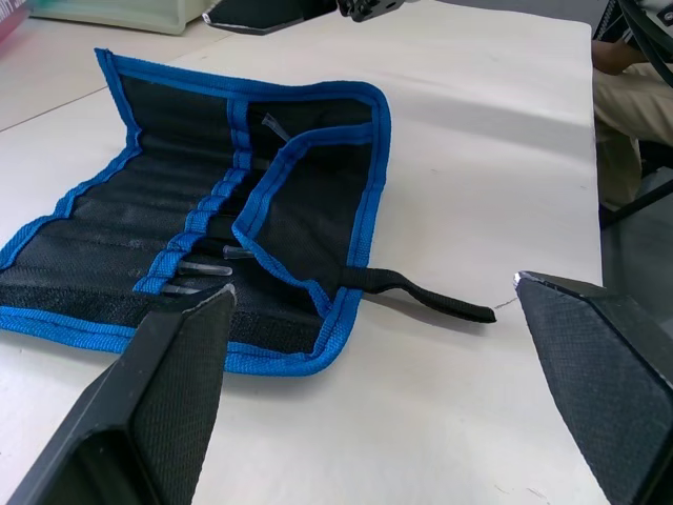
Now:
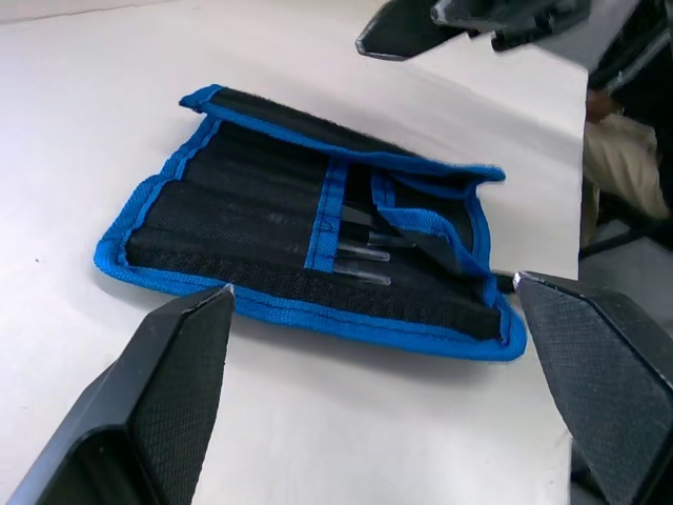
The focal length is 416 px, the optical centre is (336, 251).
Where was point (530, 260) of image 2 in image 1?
[557, 218]
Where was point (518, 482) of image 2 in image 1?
hidden
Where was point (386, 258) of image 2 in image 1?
moved
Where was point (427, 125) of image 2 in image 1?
[430, 111]
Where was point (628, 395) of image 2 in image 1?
on the gripper
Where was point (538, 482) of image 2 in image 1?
hidden
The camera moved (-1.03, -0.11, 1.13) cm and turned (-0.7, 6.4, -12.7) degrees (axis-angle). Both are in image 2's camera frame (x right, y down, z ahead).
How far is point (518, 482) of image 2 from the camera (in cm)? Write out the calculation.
Match in image 1: hidden, so can't triangulate
Depth by eye ≈ 14.4 cm
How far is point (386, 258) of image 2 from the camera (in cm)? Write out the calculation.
Match in image 1: it moved, so can't triangulate
Depth by eye ≈ 19.3 cm
